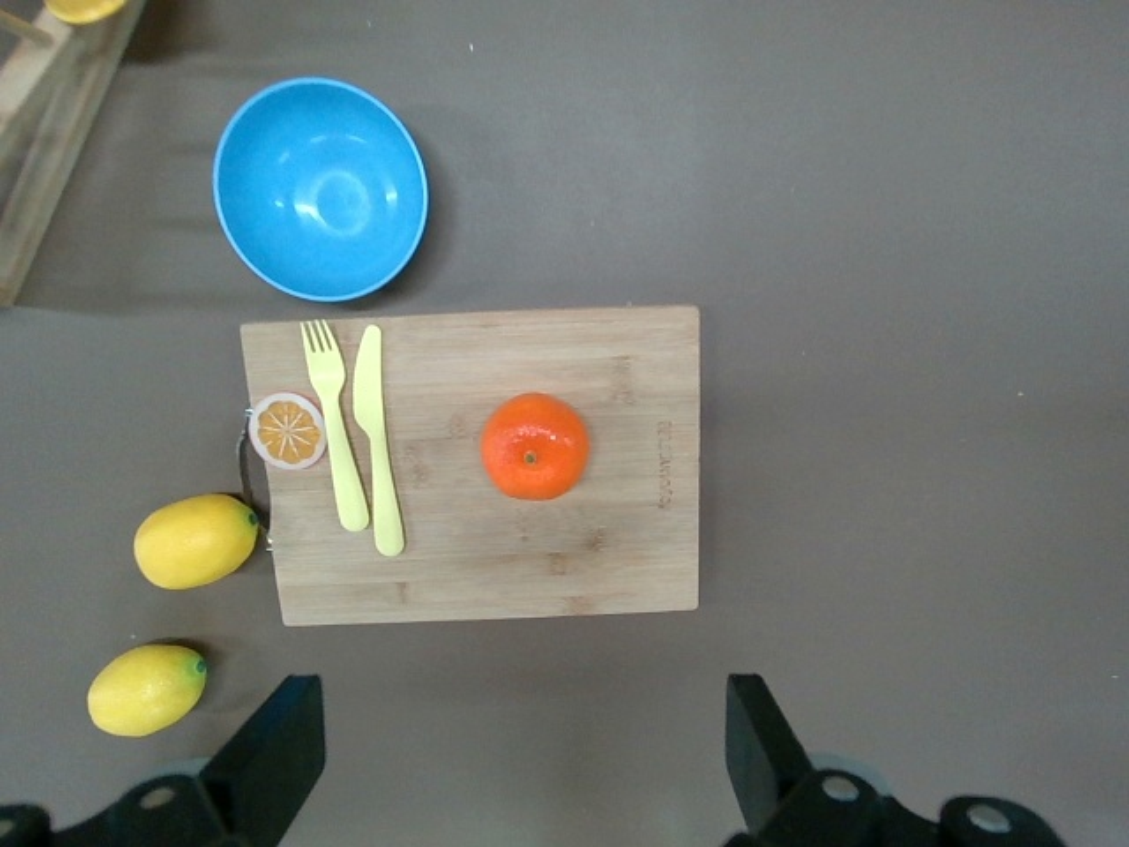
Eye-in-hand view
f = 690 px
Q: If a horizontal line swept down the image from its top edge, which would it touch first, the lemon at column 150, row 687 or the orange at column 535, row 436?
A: the orange
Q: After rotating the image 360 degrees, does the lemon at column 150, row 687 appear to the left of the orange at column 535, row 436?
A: yes
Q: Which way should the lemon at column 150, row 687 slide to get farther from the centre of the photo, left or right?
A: left
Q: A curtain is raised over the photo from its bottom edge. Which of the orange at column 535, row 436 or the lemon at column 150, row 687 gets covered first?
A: the lemon
